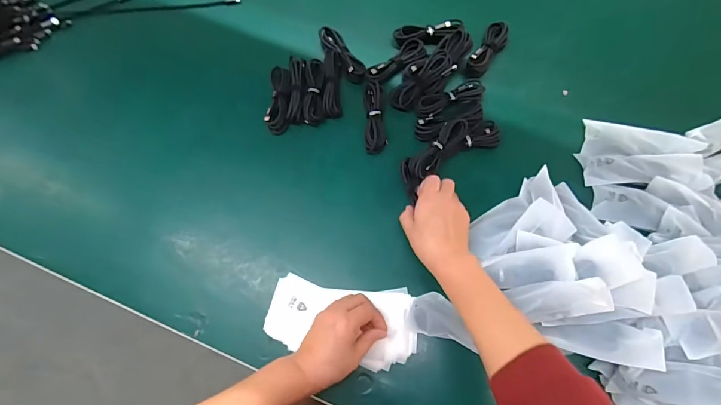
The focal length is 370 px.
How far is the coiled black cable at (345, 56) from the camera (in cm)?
60.9
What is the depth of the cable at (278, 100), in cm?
58.3
